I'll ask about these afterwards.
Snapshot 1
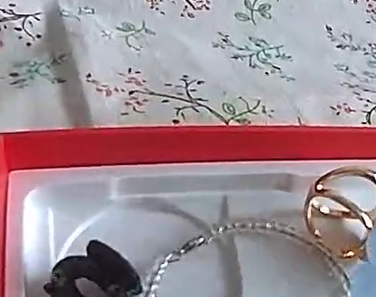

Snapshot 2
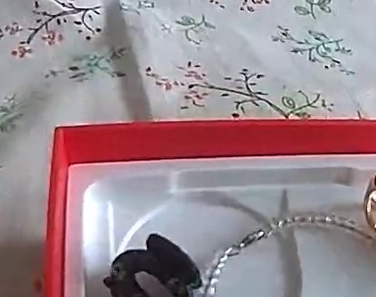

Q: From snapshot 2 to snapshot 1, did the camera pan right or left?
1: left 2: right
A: 2
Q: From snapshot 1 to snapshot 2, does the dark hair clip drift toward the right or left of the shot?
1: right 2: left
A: 1
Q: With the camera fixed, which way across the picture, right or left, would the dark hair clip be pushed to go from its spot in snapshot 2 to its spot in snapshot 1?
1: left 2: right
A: 1
